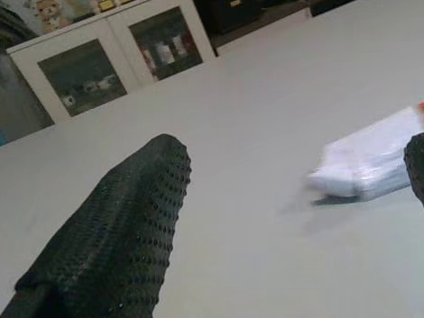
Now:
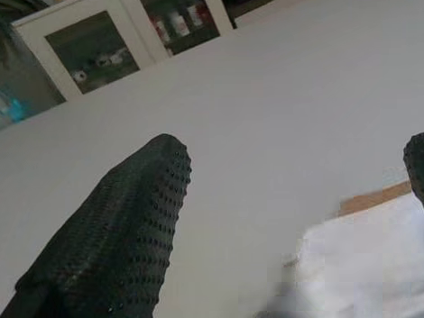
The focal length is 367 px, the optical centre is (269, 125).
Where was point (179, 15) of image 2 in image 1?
[165, 44]
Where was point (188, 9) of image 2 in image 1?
[174, 39]
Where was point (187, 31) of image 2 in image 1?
[172, 59]
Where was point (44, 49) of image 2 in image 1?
[36, 74]
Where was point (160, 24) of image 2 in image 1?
[147, 53]
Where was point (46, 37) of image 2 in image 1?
[39, 63]
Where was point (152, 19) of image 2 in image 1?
[140, 47]
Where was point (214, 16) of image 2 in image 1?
[197, 46]
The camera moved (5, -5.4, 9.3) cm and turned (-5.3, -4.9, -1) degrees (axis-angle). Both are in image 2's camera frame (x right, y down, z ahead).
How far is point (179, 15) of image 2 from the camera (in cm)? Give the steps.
Match in image 1: (165, 44)
Lens distortion: small
Without the rotation = (165, 44) rotated by (5.3, 4.9, 1) degrees = (198, 8)
Shift in x = 198 - 179 = 19 px
Pixels from centre = 198 - 269 = -71 px
Depth = (focal length * move right - pixels from centre * move ahead) / shift = (367 * 5 - (-71) * 9.3) / 19 = (1835 - (-660.3)) / 19 = 2495.3 / 19 = 131.3 cm
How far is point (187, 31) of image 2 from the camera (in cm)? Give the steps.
Match in image 1: (172, 59)
Lens distortion: small
Without the rotation = (172, 59) rotated by (5.3, 4.9, 1) degrees = (205, 23)
Shift in x = 205 - 187 = 18 px
Pixels from centre = 205 - 269 = -64 px
Depth = (focal length * move right - pixels from centre * move ahead) / shift = (367 * 5 - (-64) * 9.3) / 18 = (1835 - (-595.2)) / 18 = 2430.2 / 18 = 135.0 cm
